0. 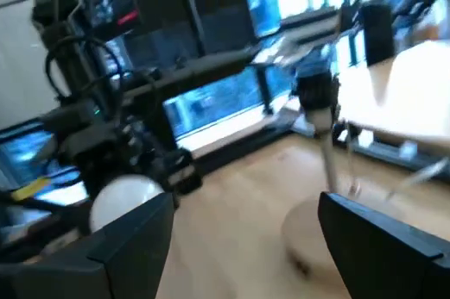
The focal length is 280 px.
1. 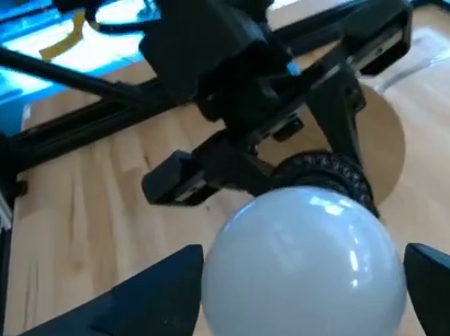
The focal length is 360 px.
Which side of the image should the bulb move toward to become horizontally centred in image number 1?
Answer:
Left.
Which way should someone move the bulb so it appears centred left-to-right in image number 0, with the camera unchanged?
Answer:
Right.
